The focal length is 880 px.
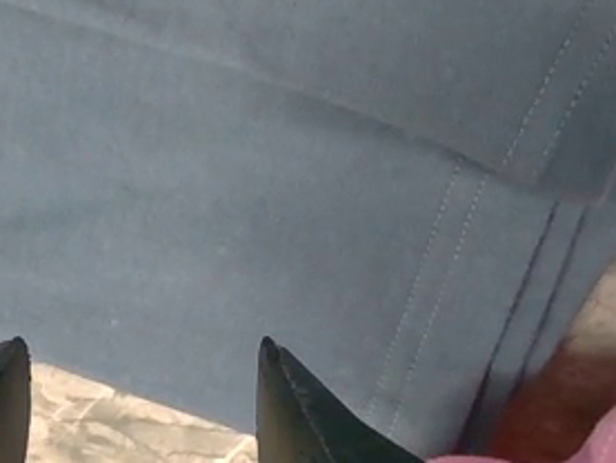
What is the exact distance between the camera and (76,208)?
213mm

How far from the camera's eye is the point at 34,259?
22.4 centimetres

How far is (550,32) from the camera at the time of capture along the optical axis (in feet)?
0.586

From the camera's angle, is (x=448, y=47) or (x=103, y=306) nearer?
(x=448, y=47)

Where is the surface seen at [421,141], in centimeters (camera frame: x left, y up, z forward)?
(-2.4, 1.9, 19.5)

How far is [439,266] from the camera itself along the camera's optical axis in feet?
0.675

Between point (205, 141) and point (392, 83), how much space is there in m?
0.044

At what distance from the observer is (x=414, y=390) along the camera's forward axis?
219 millimetres

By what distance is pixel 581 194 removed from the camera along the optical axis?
7.71 inches

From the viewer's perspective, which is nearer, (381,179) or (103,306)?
(381,179)

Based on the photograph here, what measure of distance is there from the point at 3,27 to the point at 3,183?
0.136 ft

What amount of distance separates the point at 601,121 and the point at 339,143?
0.173 feet

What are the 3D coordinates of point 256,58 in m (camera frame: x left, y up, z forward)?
(0.011, 0.037, 0.189)

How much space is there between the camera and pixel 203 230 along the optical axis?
21.2 centimetres

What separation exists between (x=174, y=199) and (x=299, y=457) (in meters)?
0.120

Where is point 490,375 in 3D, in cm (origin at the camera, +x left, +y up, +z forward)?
(-4.2, -3.4, 21.5)

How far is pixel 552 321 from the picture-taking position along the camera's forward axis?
0.209 metres

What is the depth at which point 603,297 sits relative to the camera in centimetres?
21.0

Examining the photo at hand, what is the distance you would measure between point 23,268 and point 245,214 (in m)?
0.065

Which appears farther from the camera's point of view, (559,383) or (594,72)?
(559,383)

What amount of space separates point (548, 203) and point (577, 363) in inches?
1.82
